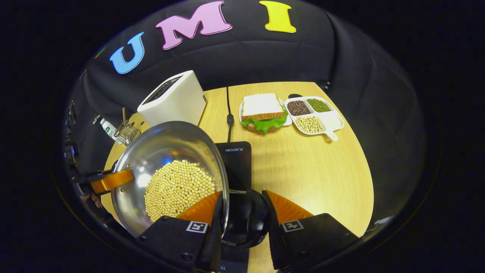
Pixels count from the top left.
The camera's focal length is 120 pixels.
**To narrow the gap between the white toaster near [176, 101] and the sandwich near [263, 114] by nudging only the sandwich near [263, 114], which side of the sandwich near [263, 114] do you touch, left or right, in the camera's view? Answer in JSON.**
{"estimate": "right"}

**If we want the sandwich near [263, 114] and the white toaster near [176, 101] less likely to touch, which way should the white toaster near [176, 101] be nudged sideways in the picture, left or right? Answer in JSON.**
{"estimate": "left"}

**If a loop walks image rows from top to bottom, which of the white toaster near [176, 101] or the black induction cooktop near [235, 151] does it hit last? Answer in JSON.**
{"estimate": "the black induction cooktop"}

